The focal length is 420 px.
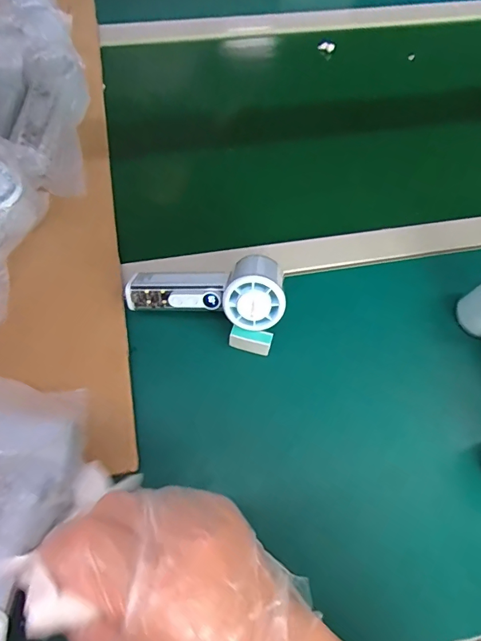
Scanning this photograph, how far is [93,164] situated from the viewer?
504 mm

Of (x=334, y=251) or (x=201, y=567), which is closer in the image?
(x=201, y=567)

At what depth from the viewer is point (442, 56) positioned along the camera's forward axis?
0.672 m

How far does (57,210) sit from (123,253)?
0.089 m

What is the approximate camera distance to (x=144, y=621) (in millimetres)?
159

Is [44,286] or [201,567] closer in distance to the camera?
[201,567]

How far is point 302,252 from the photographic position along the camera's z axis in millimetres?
484

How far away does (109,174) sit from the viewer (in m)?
0.517

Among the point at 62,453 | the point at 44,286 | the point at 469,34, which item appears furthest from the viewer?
the point at 469,34

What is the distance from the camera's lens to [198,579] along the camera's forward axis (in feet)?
0.569

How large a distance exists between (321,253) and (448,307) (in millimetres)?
149

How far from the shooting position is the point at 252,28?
0.707 meters

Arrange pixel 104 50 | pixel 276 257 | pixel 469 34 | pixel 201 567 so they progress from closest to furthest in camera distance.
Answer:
pixel 201 567 → pixel 276 257 → pixel 104 50 → pixel 469 34

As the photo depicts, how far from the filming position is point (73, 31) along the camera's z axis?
566 millimetres

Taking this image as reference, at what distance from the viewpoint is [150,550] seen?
17.0 cm

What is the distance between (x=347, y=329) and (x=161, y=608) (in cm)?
33.2

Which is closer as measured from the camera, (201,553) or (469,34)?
(201,553)

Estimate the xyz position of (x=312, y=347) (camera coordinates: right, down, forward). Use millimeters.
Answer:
(74, 27, 430)

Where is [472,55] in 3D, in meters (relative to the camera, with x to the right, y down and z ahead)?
(0.380, -0.435, 0.689)

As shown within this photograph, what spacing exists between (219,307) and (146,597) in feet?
0.895

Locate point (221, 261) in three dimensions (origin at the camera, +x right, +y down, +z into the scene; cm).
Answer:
(-2.1, -6.7, 47.5)

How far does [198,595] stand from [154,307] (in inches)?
11.25

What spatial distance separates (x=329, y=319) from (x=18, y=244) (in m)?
0.336
